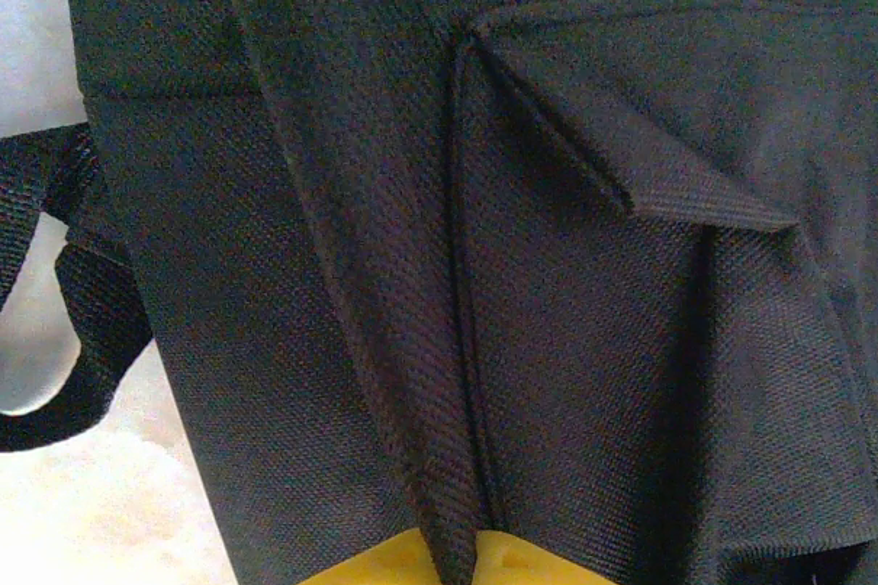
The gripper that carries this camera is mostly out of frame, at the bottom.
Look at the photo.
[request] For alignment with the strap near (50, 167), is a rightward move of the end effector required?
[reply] no
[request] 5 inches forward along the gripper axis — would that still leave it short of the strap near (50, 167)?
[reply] no
